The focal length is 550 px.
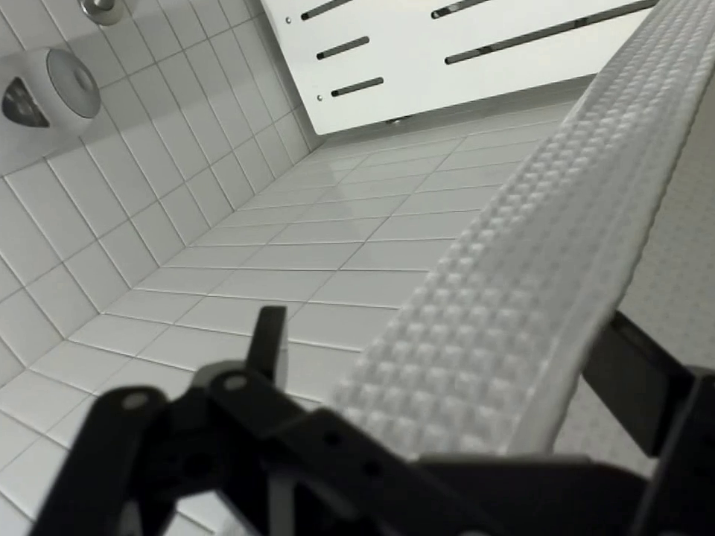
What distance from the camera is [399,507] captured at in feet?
0.243

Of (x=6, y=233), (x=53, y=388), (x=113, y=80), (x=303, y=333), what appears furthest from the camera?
(x=113, y=80)

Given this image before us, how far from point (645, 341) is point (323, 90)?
1.262 meters

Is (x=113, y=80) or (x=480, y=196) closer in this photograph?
(x=480, y=196)

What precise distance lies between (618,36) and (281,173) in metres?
0.769

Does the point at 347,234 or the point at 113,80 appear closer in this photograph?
the point at 347,234

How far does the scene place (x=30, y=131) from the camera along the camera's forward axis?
81.1 centimetres

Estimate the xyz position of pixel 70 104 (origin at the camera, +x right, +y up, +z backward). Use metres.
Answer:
(-0.457, 0.261, -0.854)

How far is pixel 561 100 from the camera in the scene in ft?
3.511

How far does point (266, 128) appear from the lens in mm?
1313

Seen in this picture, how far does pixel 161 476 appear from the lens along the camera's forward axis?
0.354 ft

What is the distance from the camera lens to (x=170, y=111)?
43.92 inches

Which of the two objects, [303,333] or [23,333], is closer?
[303,333]

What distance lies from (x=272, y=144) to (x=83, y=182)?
0.481 meters

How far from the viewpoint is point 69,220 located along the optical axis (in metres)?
0.959

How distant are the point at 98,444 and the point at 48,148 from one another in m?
0.900

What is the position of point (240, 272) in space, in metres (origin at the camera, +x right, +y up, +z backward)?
(-0.198, -0.007, -0.919)

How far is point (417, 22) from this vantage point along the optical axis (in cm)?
108.5

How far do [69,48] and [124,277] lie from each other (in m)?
0.422

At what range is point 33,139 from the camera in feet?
2.687

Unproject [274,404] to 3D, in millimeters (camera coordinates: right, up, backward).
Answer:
(-16, -27, -105)

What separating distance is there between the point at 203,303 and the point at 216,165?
1.460ft

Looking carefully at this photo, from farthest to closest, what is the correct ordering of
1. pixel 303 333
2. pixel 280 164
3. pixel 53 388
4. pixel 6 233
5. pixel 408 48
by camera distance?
1. pixel 280 164
2. pixel 408 48
3. pixel 6 233
4. pixel 53 388
5. pixel 303 333
